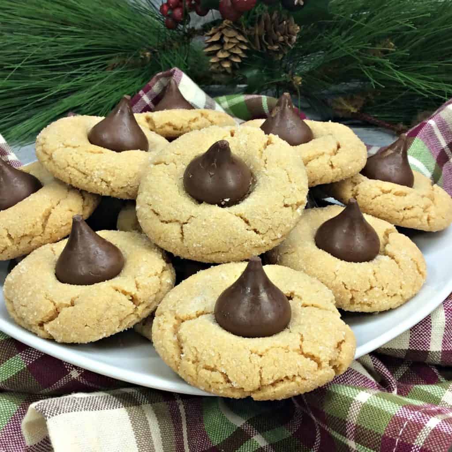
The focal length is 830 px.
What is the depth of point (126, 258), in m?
0.28
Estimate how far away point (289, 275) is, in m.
0.27
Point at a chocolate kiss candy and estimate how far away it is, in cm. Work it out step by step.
Location: (252, 305)
Edge pixels: (242, 272), (263, 337)
Size in the image = √((263 - 242)² + (337 - 272)²) = 68 px
True size ≈ 2.0 cm
Distance = focal length · true size / size in the image = 830 · 2.0 / 68 = 24.4 cm
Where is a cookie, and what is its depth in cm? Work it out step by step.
Location: (253, 356)
Edge pixels: (153, 329), (354, 345)
Size in the image = √((354 - 153)² + (345 - 329)²) = 202 px
True size ≈ 5.9 cm
Distance = focal length · true size / size in the image = 830 · 5.9 / 202 = 24.2 cm
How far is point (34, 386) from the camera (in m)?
0.27
